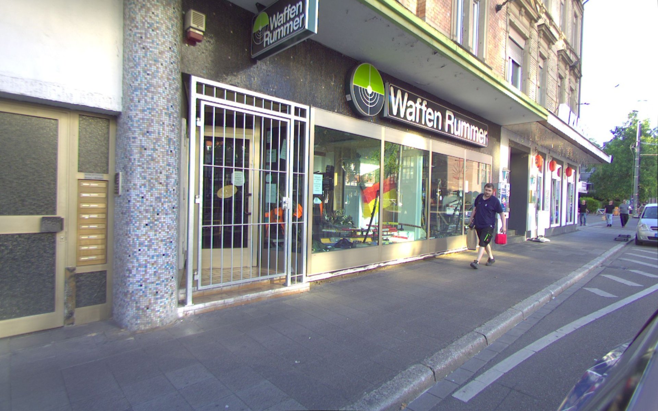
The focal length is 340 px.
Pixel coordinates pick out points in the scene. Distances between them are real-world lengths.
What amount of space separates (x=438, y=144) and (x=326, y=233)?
322 cm

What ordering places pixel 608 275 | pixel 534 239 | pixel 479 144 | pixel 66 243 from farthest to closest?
1. pixel 534 239
2. pixel 479 144
3. pixel 608 275
4. pixel 66 243

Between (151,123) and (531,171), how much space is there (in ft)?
42.9

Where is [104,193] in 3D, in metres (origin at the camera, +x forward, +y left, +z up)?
(3.81, 2.46, 0.09)

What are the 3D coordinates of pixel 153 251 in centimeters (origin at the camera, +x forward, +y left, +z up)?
(350, 177, -49)

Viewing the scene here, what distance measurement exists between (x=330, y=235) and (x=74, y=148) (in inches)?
176

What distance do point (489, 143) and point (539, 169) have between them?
5185mm

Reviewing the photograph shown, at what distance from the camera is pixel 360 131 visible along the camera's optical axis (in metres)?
5.86

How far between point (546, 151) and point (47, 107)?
1580 cm

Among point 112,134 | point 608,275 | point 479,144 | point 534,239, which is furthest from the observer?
point 534,239

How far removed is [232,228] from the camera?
14.2ft

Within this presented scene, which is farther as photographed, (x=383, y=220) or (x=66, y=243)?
(x=383, y=220)

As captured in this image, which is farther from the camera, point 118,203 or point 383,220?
point 383,220

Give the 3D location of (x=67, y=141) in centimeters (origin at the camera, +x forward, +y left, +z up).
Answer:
(354, 267, 60)

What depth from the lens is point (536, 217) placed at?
13317 mm

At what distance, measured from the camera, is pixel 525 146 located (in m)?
12.0

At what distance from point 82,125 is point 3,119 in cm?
61

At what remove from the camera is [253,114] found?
15.1 feet

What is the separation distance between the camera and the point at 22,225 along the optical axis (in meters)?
3.32

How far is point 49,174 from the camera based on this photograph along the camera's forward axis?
3.44 metres

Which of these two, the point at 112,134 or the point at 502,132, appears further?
the point at 502,132

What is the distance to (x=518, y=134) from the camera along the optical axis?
37.8ft

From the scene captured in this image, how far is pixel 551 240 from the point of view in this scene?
12151 mm
